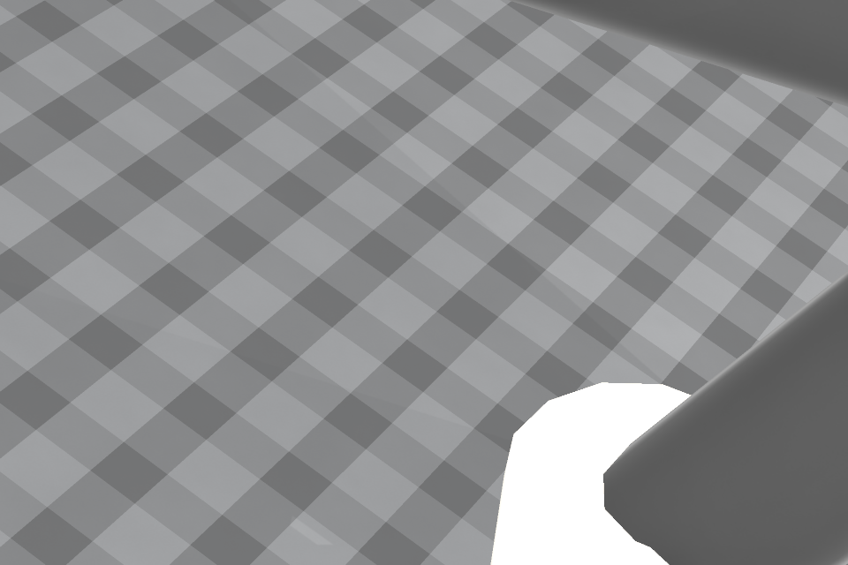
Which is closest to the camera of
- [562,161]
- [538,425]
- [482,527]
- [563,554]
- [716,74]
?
[563,554]

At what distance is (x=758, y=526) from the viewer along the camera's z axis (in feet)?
2.242

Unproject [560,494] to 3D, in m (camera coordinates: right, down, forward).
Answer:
(0.046, 0.072, 0.735)

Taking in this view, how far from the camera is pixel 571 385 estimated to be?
1002 mm

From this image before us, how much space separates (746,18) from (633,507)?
193 mm

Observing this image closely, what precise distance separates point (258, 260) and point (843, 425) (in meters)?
0.390

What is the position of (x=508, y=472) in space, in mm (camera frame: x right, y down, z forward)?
(30, 68, 776)

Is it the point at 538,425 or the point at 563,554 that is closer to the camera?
the point at 563,554

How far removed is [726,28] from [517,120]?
54.9 cm

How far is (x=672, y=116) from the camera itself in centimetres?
119.3

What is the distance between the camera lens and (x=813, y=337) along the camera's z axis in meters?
0.668

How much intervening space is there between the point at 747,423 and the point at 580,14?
151 millimetres

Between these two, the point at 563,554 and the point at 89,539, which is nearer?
the point at 563,554

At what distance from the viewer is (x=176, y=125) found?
40.76 inches

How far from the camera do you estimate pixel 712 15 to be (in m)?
0.588

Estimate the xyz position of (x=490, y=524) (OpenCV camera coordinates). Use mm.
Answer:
(28, 103, 919)

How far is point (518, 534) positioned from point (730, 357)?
34.6cm

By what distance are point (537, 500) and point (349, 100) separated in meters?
0.403

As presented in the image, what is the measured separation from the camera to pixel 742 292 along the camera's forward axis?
1.100 m

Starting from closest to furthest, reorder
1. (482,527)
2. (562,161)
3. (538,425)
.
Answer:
(538,425) → (482,527) → (562,161)

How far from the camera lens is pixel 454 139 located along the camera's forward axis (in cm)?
110.6

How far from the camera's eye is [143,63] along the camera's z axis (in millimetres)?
1061

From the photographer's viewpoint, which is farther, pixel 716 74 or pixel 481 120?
pixel 716 74
